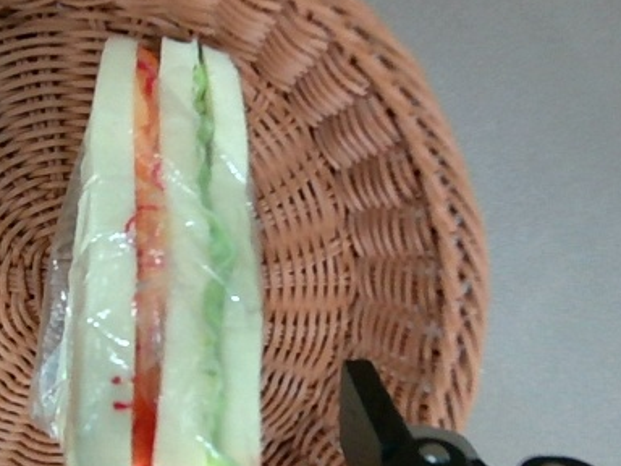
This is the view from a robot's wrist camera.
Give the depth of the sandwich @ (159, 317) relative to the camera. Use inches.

It's roughly 6.4 in from the lens.

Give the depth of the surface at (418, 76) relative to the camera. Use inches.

It's roughly 7.9 in from the lens.

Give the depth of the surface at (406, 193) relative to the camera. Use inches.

It's roughly 8.7 in from the lens.

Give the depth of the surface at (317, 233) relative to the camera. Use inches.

It's roughly 10.0 in from the lens.

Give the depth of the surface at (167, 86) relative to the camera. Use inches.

It's roughly 7.9 in from the lens.

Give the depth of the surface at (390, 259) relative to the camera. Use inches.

It's roughly 9.5 in from the lens.

